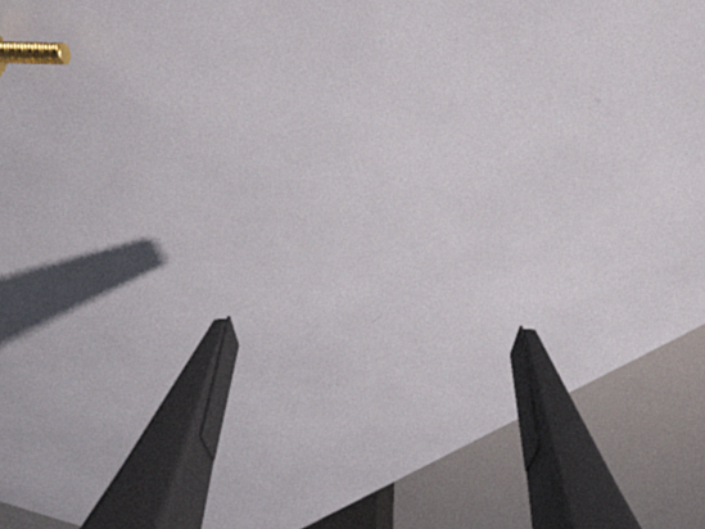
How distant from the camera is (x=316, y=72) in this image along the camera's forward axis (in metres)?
0.17

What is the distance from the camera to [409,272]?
0.745 ft

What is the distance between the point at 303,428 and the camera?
0.31 meters

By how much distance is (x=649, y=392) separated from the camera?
4.656ft

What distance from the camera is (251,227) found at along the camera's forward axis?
0.712 feet

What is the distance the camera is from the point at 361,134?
18.6cm

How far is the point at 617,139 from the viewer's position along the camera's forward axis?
0.18 m

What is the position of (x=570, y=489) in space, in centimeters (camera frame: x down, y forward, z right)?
(4.0, 10.5, 3.9)

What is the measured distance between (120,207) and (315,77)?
89mm

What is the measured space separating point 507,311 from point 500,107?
0.09m

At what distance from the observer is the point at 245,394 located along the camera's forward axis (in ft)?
0.96

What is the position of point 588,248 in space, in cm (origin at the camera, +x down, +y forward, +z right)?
(-0.6, 21.2, 8.6)

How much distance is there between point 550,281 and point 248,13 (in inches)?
5.64

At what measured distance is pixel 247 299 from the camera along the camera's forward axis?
9.64 inches

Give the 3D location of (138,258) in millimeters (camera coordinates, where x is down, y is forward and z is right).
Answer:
(-2, 233, -82)

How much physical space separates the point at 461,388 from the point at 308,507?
159 mm
